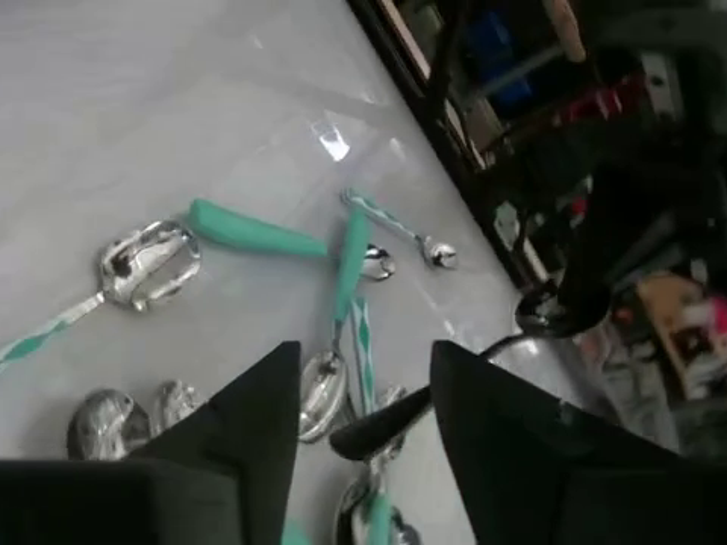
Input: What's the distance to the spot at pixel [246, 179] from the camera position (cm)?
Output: 31.8 cm
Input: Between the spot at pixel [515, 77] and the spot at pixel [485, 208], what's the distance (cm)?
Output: 307.8 cm
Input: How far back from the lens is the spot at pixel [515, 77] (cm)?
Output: 336.9 cm
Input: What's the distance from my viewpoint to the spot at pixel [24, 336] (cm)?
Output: 17.3 cm
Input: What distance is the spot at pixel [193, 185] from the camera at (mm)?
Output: 277 mm
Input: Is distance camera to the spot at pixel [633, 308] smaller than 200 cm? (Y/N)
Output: N
